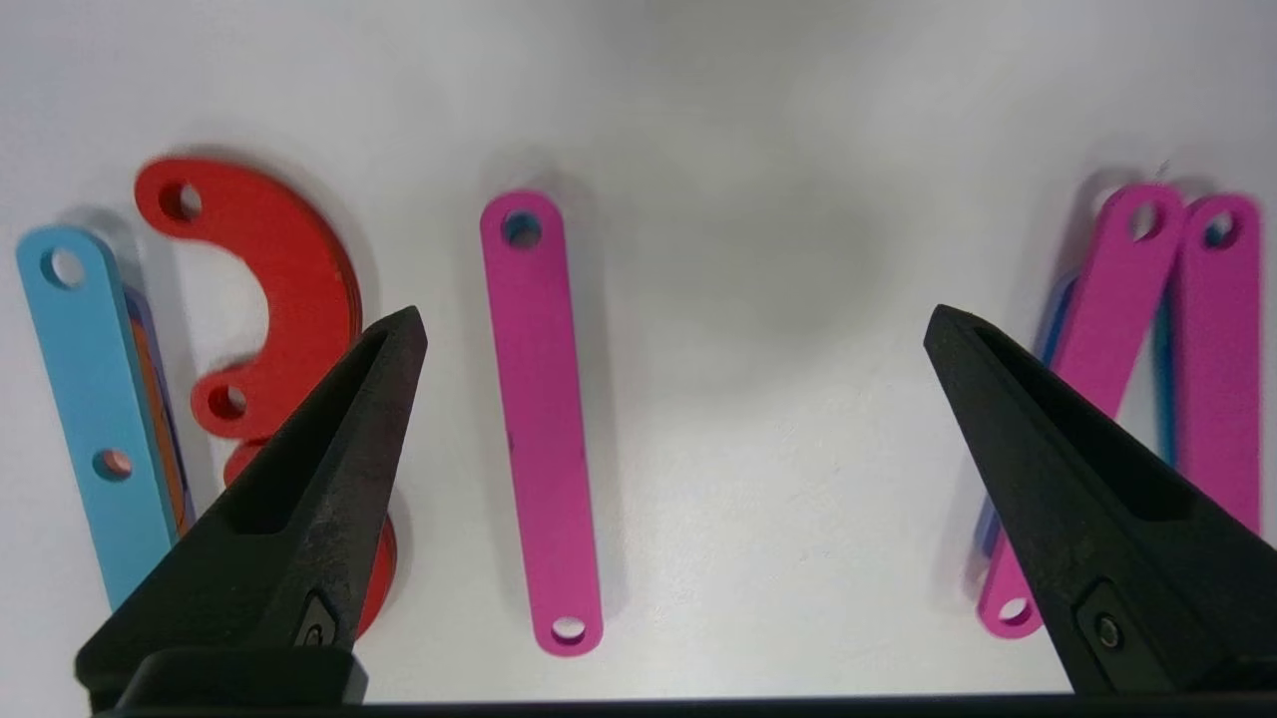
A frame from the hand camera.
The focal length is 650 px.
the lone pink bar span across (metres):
0.020
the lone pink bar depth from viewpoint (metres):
0.163
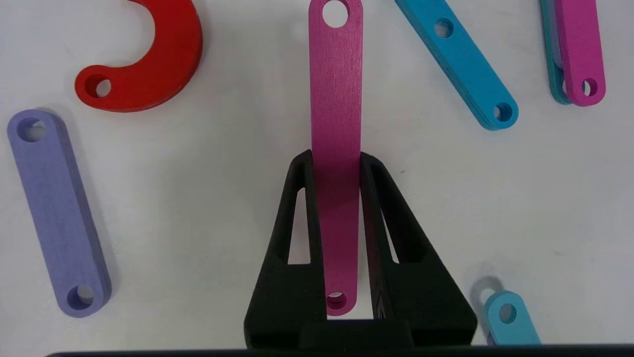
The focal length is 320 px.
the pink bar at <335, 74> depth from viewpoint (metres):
0.111
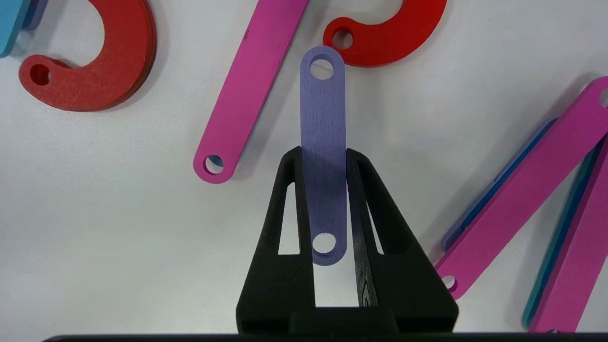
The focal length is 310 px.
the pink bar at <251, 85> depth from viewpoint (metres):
0.137
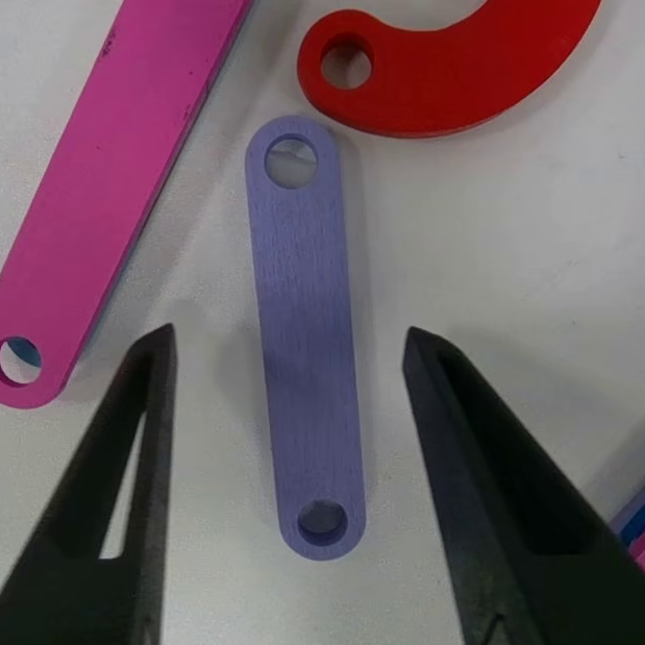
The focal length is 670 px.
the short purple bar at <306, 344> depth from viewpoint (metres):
0.130
